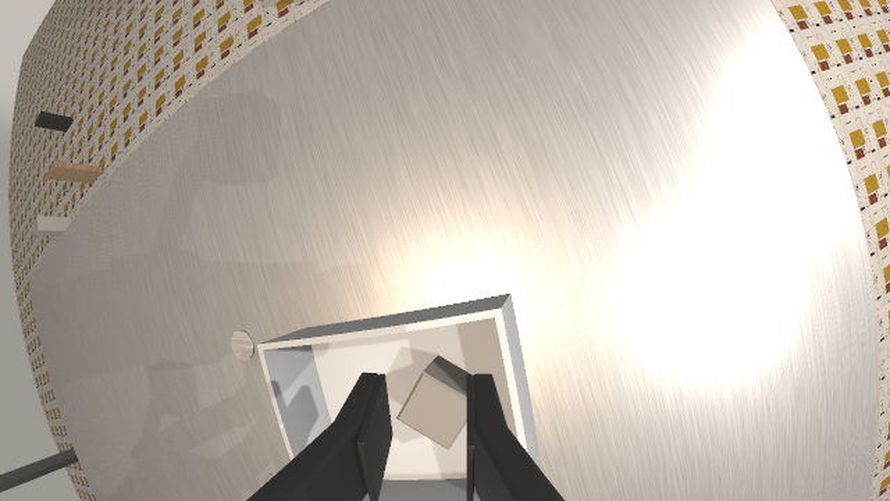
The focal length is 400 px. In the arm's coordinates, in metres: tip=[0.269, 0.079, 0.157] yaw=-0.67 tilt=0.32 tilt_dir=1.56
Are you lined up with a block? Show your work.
Block: pixel (437, 402)
Spot straight below the gripper: (487, 324)
Error right in the image: about -0.020 m
Error up in the image: about -0.034 m
Image right, in the arm's axes = (cos(yaw), sin(yaw)) = (cos(-0.67), sin(-0.67)) = (0.784, -0.621)
Image up, in the arm's axes = (-sin(yaw), cos(yaw)) = (0.621, 0.784)
Move = error right * image right + error up * image up = -0.020 * (0.784, -0.621) + (-0.034) * (0.621, 0.784) = (-0.037, -0.014) m
Goal = tip + move = (0.269, 0.079) + (-0.037, -0.014) = (0.232, 0.065) m
Length of the move = sqrt((-0.037)^2 + (-0.014)^2) = 0.040 m
Lined up (within 0.02 m)? 0.040 >= 0.02, so no
